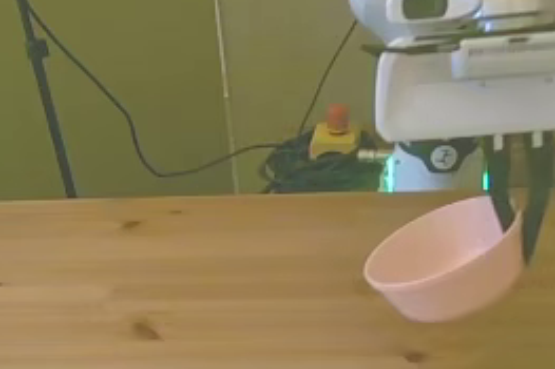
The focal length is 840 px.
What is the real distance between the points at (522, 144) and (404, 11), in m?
0.13
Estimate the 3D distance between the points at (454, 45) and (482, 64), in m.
0.03
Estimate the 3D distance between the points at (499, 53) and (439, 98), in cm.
5.0
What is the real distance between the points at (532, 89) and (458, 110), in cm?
5.2
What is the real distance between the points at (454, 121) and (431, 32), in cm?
6.4
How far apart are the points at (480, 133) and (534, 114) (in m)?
0.04
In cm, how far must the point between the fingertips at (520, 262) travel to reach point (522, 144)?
9.0
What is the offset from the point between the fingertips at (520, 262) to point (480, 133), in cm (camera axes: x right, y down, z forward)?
-3.6, -9.2, -3.3
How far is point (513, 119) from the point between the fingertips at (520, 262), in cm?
11.0
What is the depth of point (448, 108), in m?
0.59
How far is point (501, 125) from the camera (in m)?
0.59
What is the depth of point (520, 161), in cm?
59.9
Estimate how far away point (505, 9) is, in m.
0.55
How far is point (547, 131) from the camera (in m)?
0.59
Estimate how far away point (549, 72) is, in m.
0.57
